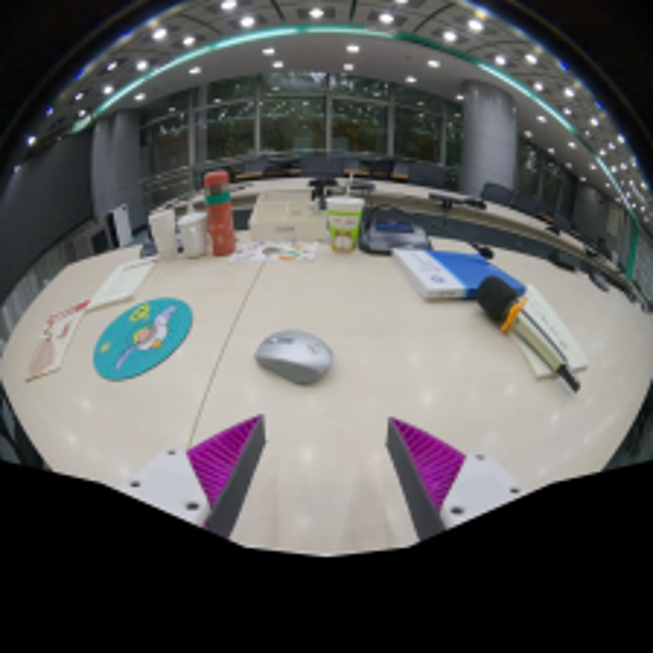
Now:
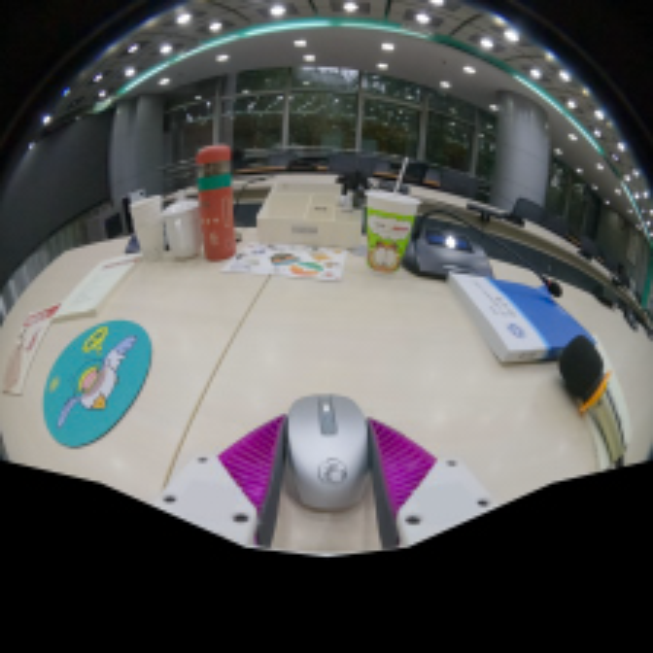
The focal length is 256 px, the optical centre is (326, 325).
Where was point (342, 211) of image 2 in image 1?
[312, 213]
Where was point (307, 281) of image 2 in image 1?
[291, 263]
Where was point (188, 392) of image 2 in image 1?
[223, 326]
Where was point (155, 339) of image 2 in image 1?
[192, 305]
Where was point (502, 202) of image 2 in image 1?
[470, 188]
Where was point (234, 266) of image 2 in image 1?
[237, 258]
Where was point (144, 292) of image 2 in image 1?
[171, 281]
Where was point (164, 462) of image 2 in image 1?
[212, 362]
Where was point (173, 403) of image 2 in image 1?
[214, 333]
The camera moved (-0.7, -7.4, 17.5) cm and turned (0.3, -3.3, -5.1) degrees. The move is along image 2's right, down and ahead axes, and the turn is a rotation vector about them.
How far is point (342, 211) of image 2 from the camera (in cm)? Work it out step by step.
Match in image 1: (312, 213)
Lens distortion: too large to triangulate
Estimated depth ≈ 50.9 cm
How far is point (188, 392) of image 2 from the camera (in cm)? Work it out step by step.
Match in image 1: (223, 326)
Lens distortion: too large to triangulate
Estimated depth ≈ 21.6 cm
